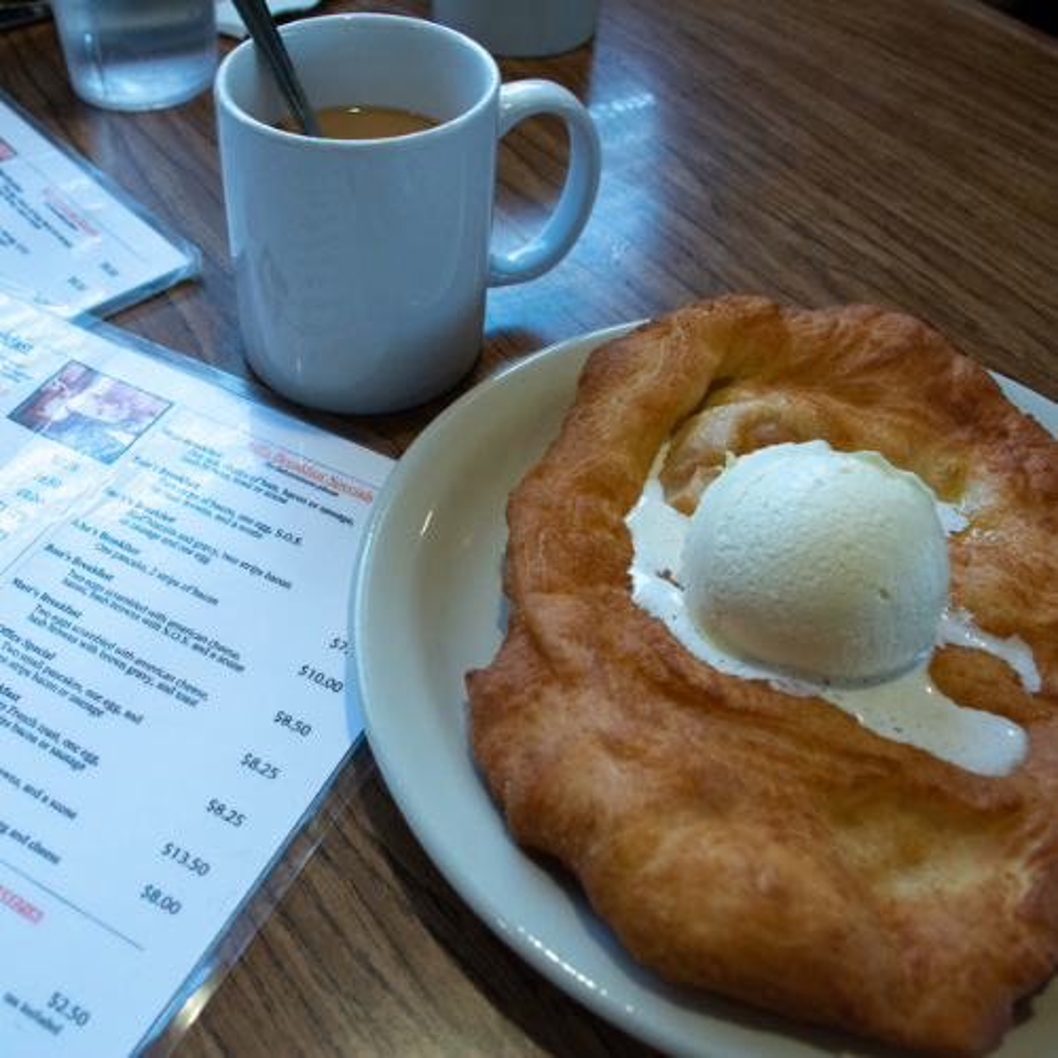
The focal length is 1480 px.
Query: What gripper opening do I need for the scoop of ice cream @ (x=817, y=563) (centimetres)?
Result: 6.2
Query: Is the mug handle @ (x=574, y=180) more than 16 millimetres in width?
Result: Yes
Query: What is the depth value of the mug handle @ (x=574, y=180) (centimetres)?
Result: 44.1
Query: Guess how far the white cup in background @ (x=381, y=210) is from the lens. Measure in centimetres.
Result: 38.1
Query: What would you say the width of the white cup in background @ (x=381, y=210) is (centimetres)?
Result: 9.4
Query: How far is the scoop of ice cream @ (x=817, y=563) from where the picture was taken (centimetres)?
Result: 34.4
